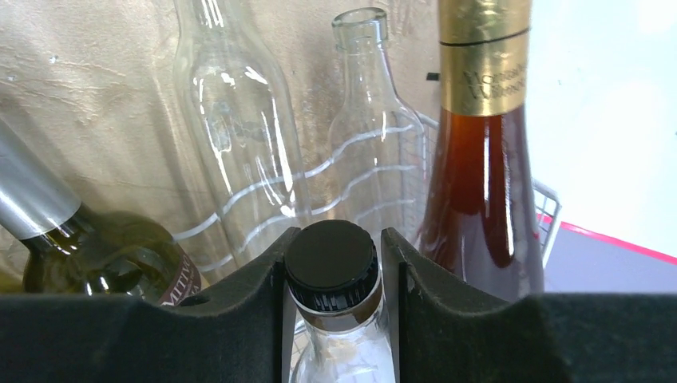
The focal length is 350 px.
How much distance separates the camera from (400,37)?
0.824 ft

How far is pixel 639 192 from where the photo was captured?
26.6 cm

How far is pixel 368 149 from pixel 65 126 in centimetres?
19.9

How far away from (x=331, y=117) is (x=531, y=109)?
15.7 cm

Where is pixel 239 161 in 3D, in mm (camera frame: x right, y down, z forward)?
(-74, -25, 243)

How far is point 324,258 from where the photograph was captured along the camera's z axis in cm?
10.6

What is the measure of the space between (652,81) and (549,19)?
82 mm

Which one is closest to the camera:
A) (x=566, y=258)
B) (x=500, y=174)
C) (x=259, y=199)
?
(x=500, y=174)

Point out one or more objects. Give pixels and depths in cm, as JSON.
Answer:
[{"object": "black screw cap", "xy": [331, 254], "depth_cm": 10.7}, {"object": "dark green bottle", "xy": [96, 259], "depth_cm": 16.8}]

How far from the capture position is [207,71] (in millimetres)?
202

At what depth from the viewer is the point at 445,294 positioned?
0.254ft

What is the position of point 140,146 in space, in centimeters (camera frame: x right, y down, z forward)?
(-12.3, -3.0, 20.6)

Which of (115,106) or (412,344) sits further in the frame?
(115,106)

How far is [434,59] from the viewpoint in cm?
27.8

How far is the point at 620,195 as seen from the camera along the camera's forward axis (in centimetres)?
27.1

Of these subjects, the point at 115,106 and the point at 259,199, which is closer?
the point at 115,106

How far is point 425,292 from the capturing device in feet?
0.254

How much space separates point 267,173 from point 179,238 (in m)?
0.079
